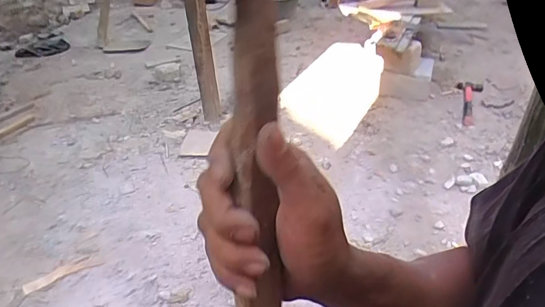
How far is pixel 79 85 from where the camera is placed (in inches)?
75.04

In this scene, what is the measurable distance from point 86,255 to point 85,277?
0.072 meters

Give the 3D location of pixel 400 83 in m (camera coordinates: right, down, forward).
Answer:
(0.477, -0.259, 1.622)

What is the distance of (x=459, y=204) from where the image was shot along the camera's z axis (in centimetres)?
120.3

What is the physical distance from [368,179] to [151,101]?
3.067 ft

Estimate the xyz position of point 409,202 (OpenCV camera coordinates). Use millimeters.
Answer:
(376, 136, 1201)

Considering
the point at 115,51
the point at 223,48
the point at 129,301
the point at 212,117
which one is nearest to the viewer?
the point at 129,301

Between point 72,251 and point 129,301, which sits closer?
point 129,301

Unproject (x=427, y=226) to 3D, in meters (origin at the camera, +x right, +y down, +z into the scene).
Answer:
(0.403, 0.190, 1.134)

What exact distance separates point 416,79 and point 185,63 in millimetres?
1026

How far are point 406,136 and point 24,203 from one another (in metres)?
1.229

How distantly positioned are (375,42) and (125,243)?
3.380 ft

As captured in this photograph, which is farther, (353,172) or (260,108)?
(353,172)

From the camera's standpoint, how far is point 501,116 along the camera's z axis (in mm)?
1541

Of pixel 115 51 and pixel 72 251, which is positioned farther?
pixel 115 51

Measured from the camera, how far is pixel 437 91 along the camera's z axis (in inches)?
64.72

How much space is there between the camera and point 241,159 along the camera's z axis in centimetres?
25.7

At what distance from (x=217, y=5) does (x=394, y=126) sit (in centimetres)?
135.0

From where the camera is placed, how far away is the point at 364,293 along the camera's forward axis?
1.045ft

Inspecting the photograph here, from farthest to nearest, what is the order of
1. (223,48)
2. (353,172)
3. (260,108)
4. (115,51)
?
(115,51)
(223,48)
(353,172)
(260,108)

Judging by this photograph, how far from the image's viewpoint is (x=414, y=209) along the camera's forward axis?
3.882 feet

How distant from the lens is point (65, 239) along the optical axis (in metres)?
1.134

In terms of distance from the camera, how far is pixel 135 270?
105.4 centimetres
